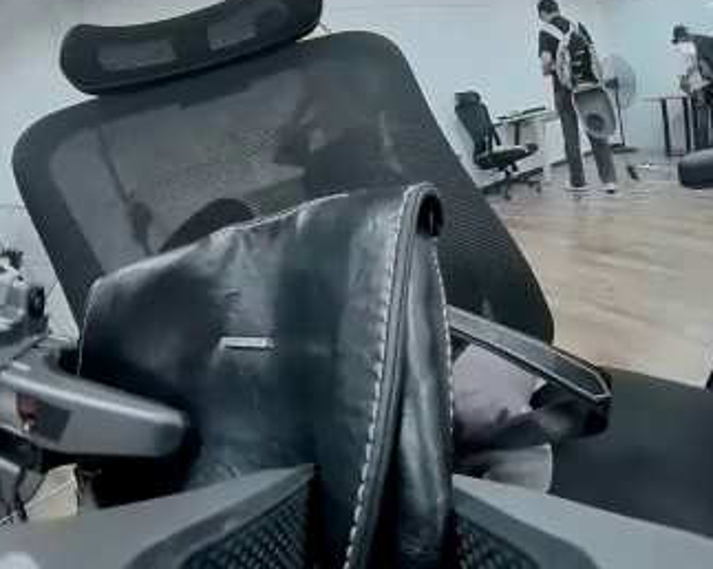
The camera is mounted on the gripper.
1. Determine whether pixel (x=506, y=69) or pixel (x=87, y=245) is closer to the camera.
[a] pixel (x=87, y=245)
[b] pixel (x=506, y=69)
[a]
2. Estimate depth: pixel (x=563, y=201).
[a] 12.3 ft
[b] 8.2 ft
[b]
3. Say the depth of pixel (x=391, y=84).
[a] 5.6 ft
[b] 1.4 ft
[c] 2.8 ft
[b]
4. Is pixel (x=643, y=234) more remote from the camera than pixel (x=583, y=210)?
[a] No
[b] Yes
[a]
